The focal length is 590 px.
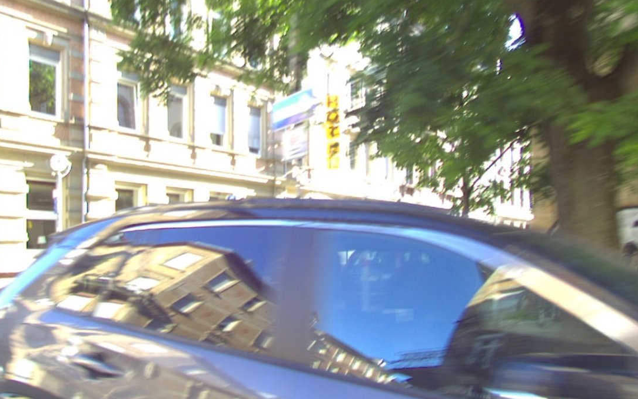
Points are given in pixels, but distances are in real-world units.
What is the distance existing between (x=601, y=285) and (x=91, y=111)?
1738 centimetres

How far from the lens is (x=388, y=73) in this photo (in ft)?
13.4

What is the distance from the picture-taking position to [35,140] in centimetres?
1551

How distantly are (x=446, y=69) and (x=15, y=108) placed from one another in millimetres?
14565

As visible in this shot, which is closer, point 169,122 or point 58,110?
point 58,110

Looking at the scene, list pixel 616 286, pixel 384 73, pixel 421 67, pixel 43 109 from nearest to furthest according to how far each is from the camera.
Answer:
pixel 616 286 → pixel 421 67 → pixel 384 73 → pixel 43 109

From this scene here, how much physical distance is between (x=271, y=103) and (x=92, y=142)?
41.7 ft

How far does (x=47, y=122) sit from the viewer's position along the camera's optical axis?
16044 millimetres

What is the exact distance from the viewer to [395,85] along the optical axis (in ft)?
13.3

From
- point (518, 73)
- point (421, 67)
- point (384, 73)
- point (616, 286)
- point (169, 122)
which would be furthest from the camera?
point (169, 122)

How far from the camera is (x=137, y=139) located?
1877 centimetres

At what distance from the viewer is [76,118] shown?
663 inches

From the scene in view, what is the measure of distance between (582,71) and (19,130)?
14.6 metres

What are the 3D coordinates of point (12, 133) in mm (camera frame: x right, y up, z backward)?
(-8335, 1771, -15017)

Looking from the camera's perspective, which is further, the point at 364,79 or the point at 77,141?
the point at 77,141

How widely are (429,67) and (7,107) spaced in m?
14.6

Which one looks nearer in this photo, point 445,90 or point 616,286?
point 616,286

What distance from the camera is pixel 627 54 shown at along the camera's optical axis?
5883 mm

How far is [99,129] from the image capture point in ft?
57.0

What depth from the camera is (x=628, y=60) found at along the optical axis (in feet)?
19.2

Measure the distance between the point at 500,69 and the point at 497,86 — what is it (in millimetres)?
119

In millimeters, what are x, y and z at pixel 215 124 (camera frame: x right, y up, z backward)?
(-4039, 2820, -22494)

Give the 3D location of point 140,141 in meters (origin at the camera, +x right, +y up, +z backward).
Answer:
(-5.93, 1.89, -18.95)
